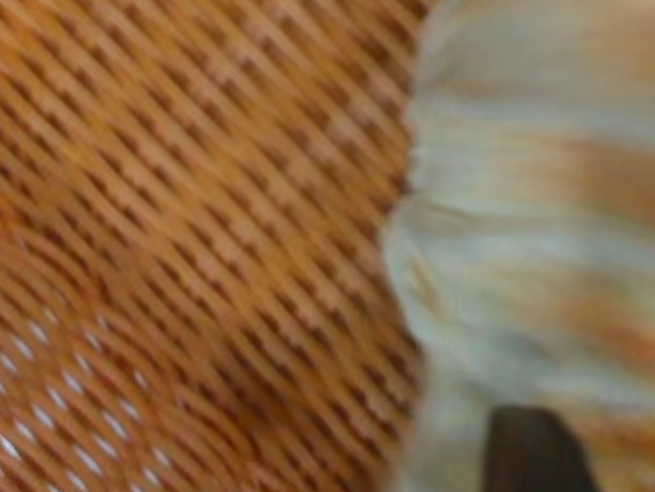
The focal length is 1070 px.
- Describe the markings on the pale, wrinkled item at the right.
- It has blurry orange and brownish patches across a whitish, creased surface.
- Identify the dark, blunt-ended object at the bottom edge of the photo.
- It appears to be the tip of one of the gripper's fingers.
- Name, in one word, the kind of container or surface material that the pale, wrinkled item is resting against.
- Wicker
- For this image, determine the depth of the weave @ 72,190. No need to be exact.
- 221 mm
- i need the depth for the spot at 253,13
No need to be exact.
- 213 mm
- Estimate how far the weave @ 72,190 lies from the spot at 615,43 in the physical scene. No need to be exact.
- 117 mm
